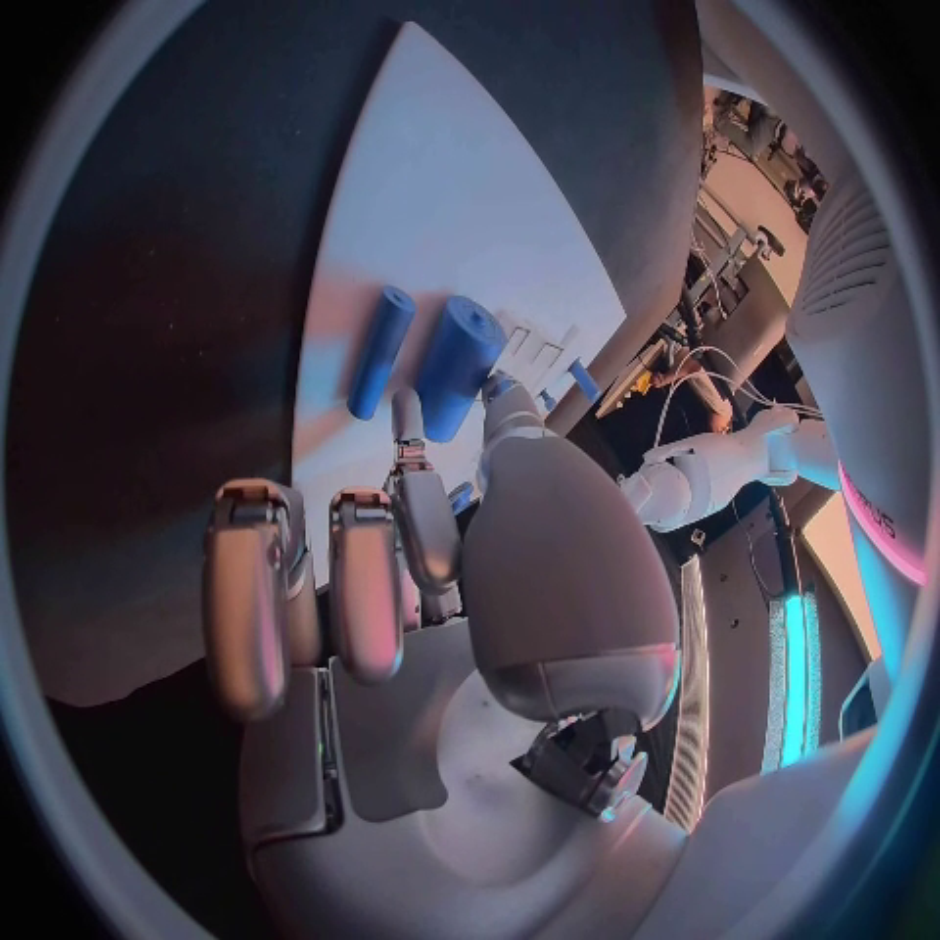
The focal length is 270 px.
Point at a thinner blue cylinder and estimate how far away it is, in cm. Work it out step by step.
Position in the image: (380, 351)
Edges: (352, 414), (402, 292)
Apparent size = √((402 − 352)² + (414 − 292)²) = 132 px
Physical size ≈ 4.7 cm
Distance = focal length × physical size / apparent size = 270 × 4.7 / 132 = 9.6 cm
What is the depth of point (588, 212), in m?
0.12
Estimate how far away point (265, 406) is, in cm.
9.3
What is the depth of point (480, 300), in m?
0.13
